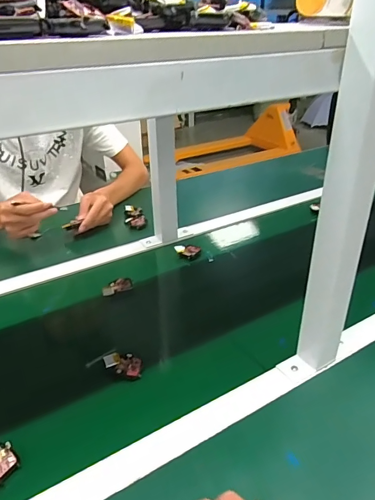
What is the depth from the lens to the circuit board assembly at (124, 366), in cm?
56.7
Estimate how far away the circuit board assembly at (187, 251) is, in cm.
83.7
